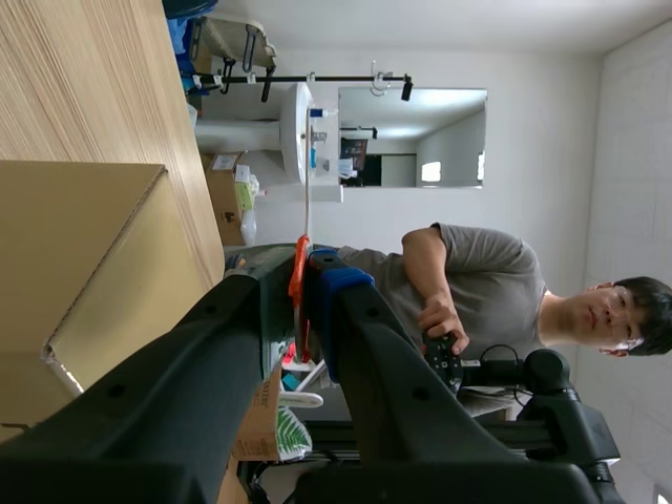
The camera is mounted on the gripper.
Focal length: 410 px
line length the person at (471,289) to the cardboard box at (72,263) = 95 centimetres
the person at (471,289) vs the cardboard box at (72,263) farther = The person
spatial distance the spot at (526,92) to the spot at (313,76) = 140 centimetres
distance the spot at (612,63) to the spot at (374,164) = 144 centimetres
